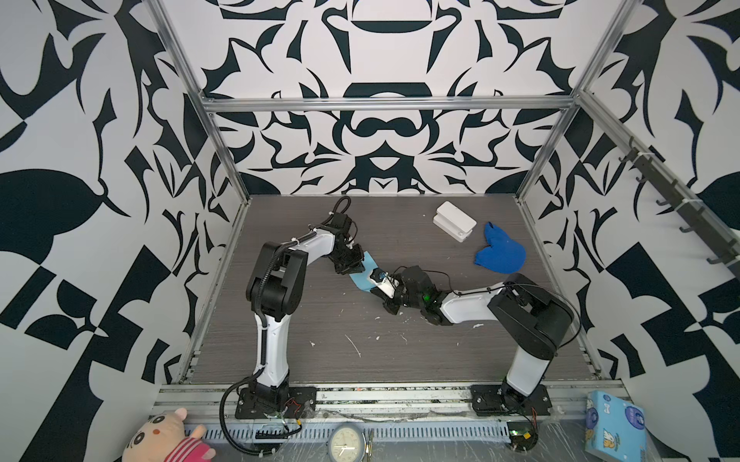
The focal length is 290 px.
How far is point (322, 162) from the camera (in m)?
1.171
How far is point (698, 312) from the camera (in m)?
0.602
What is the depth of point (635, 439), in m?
0.666
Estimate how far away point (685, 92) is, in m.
0.635
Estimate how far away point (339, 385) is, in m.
0.789
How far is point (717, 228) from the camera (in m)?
0.555
